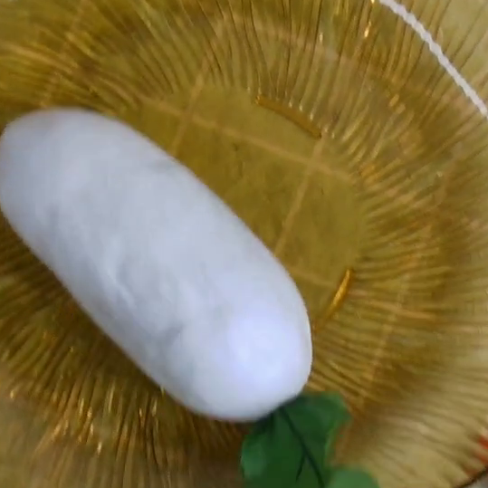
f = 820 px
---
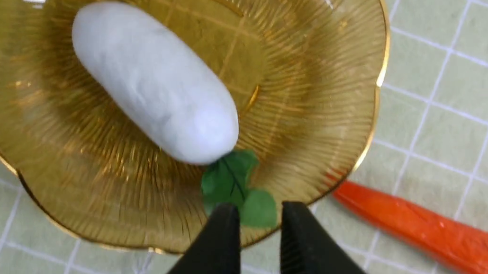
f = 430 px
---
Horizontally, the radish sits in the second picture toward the left.
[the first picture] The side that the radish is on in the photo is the left.
